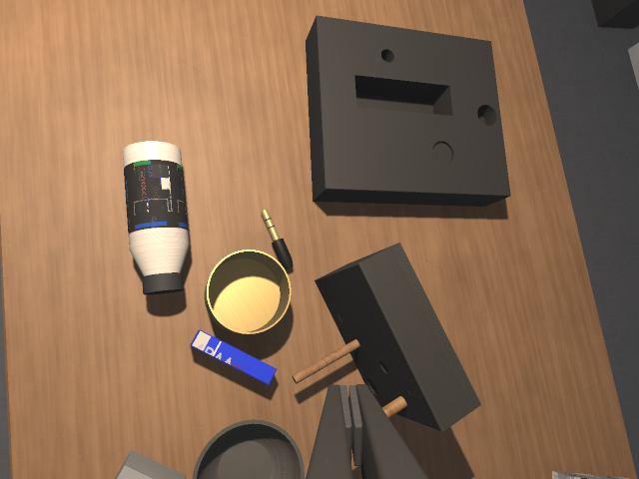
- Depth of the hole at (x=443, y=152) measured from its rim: 0.003 metres
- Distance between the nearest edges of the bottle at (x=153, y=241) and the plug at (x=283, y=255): 0.065 metres
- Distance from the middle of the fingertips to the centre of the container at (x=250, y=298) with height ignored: 0.053 metres
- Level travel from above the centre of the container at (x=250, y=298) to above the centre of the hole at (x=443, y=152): 0.223 metres
